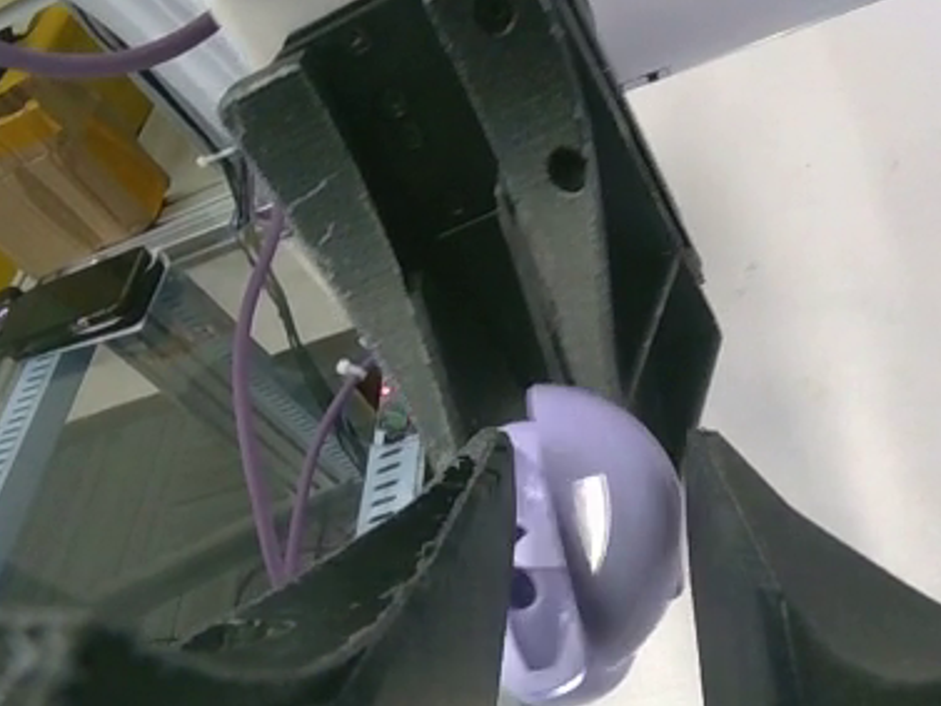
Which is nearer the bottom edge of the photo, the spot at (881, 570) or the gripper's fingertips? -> the spot at (881, 570)
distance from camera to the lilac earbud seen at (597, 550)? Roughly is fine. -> 6 inches
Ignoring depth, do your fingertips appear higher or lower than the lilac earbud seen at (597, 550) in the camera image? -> higher
